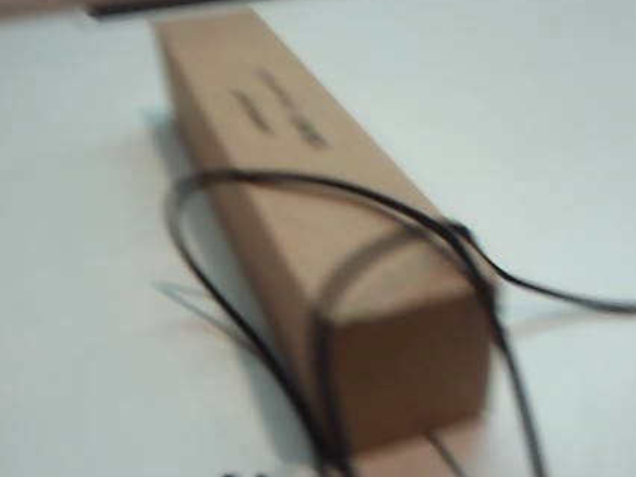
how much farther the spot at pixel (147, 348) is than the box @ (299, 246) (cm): 5
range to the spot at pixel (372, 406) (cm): 24
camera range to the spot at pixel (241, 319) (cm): 30
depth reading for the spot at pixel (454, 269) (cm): 23
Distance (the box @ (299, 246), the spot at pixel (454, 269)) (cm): 6
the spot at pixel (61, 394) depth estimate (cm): 28
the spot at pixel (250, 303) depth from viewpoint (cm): 32
